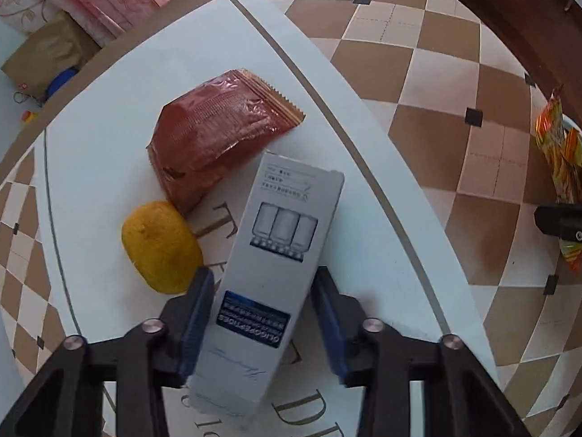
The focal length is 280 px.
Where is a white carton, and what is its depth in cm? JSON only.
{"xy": [276, 278], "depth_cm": 10.0}
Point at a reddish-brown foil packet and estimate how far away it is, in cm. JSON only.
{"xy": [216, 125], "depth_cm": 13.7}
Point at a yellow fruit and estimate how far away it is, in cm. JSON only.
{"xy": [160, 246], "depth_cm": 12.6}
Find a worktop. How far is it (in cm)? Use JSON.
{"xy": [376, 247], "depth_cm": 12.6}
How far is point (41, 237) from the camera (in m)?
0.185
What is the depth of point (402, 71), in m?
0.141
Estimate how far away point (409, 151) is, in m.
0.131
